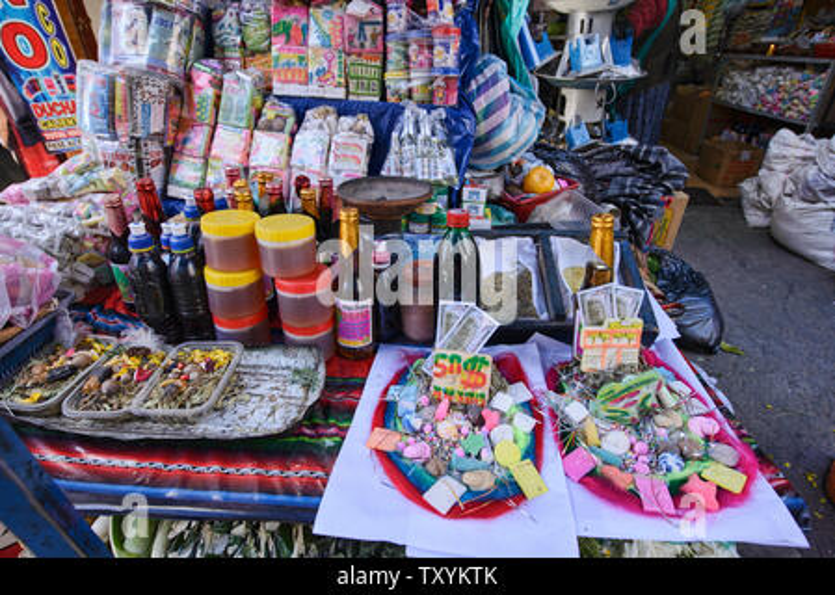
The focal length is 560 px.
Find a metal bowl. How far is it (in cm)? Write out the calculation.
Position in the image: (384, 196)
Endpoints: (339, 196), (430, 196)
Apparent size = 430 − 339 = 91 px
Actual size ≈ 23.0 cm
Distance from the camera = focal length × actual size / apparent size = 560 × 23.0 / 91 = 141.5 cm
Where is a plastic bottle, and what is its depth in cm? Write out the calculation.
Position in the image: (151, 285)
Endpoints: (132, 224), (170, 343)
Apparent size = √((170 − 132)² + (343 − 224)²) = 125 px
Actual size ≈ 24.3 cm
Distance from the camera = focal length × actual size / apparent size = 560 × 24.3 / 125 = 108.9 cm
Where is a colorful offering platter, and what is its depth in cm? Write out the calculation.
Position in the image: (648, 439)
Endpoints: (549, 385), (748, 491)
Apparent size = √((748 − 549)² + (491 − 385)²) = 225 px
Actual size ≈ 36.5 cm
Distance from the camera = focal length × actual size / apparent size = 560 × 36.5 / 225 = 90.8 cm
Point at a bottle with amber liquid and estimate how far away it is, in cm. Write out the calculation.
Position in the image: (354, 294)
Endpoints: (348, 209), (357, 357)
Apparent size = √((357 − 348)² + (357 − 209)²) = 148 px
Actual size ≈ 28.4 cm
Distance from the camera = focal length × actual size / apparent size = 560 × 28.4 / 148 = 107.5 cm
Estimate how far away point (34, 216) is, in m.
1.362
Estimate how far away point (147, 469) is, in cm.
89.7
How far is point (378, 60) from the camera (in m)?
1.747
